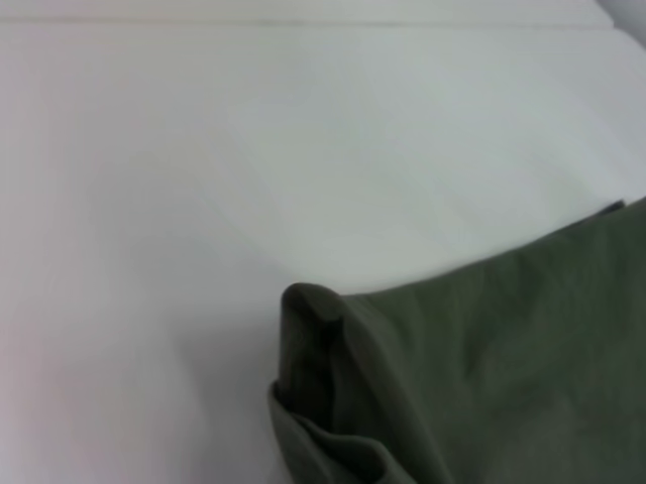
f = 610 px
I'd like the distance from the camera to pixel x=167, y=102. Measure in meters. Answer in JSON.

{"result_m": 0.377}

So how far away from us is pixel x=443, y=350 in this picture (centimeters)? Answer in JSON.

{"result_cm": 33.5}

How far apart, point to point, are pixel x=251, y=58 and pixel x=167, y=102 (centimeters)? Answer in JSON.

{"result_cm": 9.1}

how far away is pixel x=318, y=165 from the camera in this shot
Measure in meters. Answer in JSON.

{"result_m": 0.402}

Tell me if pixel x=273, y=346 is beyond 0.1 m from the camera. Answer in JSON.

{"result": true}

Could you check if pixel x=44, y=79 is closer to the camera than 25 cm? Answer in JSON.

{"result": false}

